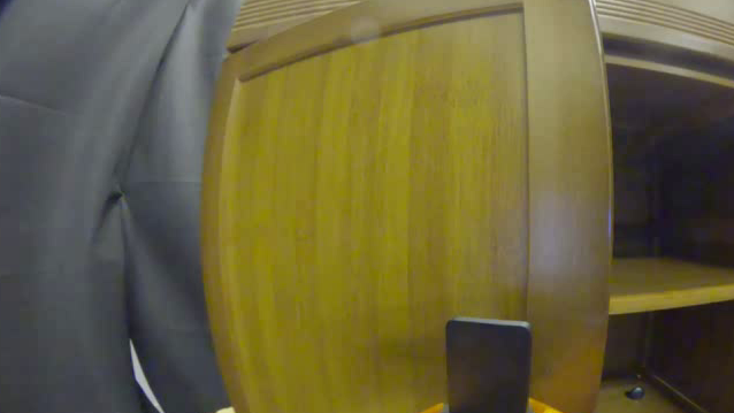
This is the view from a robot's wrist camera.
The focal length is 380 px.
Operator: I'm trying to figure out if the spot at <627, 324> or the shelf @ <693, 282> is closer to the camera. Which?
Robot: shelf @ <693, 282>
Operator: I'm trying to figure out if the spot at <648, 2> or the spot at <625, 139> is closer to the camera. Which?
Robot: spot at <648, 2>
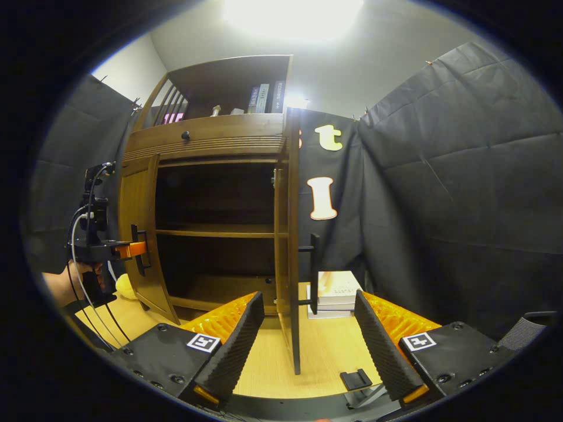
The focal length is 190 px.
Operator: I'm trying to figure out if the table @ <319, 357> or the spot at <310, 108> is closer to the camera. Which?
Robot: table @ <319, 357>
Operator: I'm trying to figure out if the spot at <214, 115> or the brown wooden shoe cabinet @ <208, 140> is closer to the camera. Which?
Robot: brown wooden shoe cabinet @ <208, 140>
